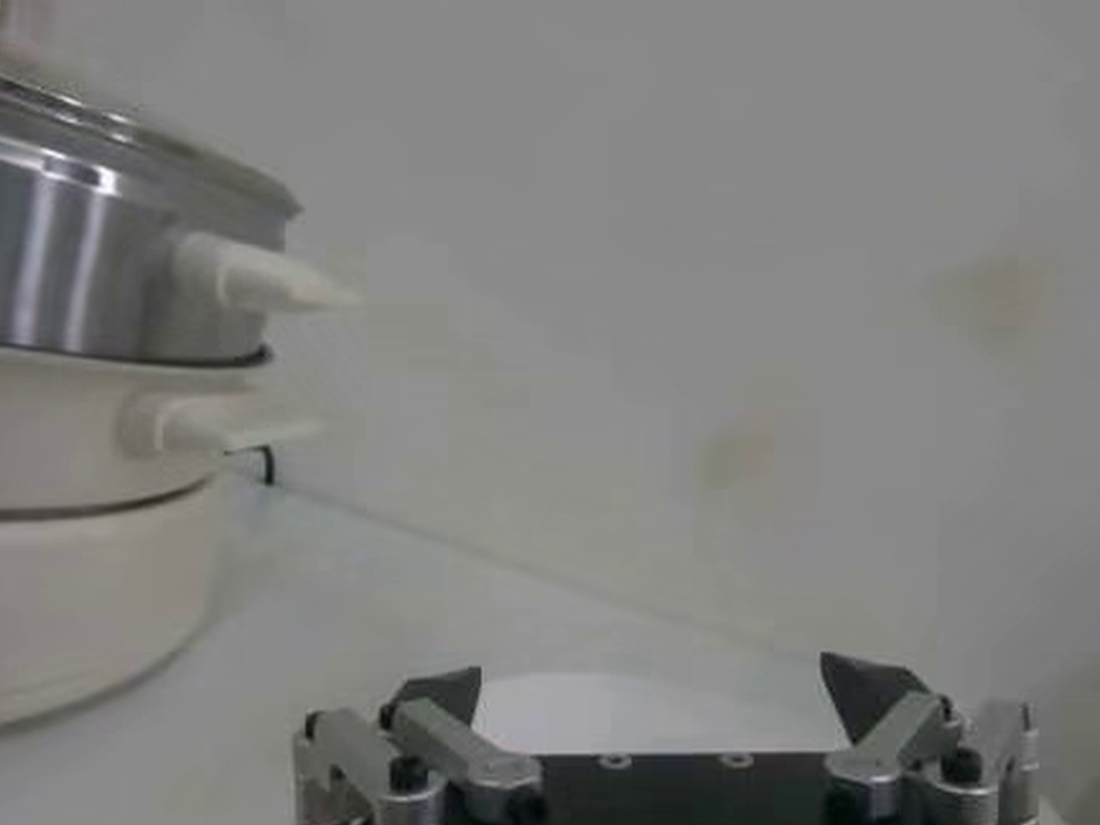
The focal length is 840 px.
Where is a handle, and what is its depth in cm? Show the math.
Pixel: (240, 278)
Opposite edges: (174, 260), (344, 305)
Span in pixels = √((344 − 174)² + (305 − 260)²) = 176 px
True span ≈ 6.3 cm
Depth = focal length × true span / span in pixels = 840 × 6.3 / 176 = 30.1 cm
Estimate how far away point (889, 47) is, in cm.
61.6
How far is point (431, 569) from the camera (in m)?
0.623
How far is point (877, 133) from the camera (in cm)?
62.3
